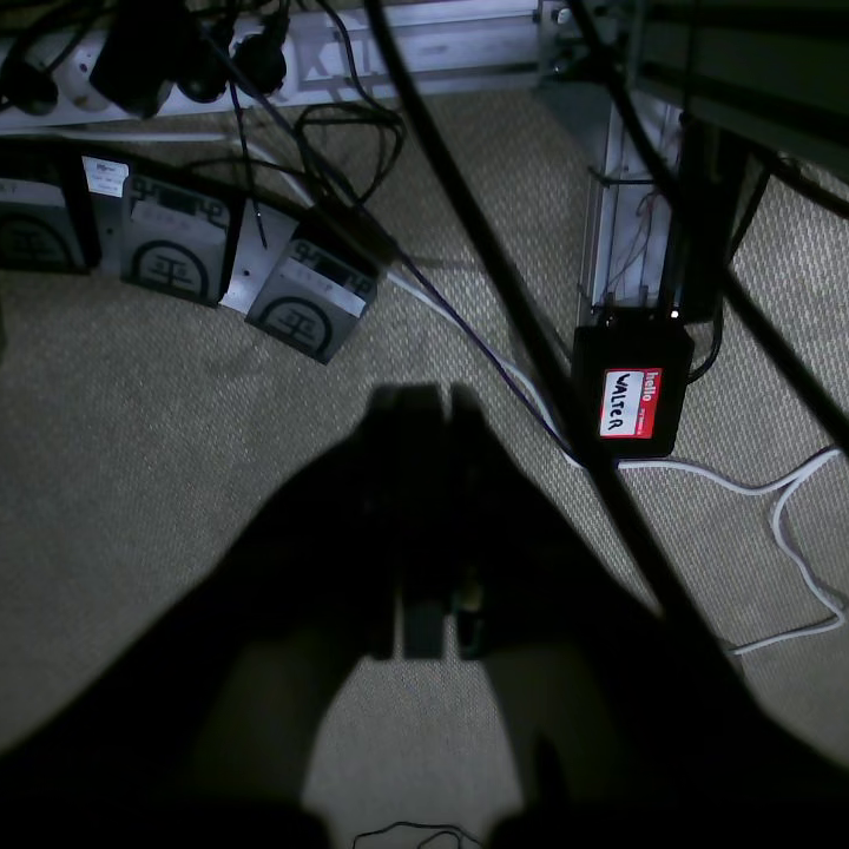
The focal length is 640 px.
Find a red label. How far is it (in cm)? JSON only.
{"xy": [631, 395], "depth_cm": 58.2}
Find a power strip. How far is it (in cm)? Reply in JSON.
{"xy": [1, 71], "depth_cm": 42.4}
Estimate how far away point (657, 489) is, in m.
0.751
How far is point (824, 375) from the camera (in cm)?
65.9
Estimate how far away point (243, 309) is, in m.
0.580
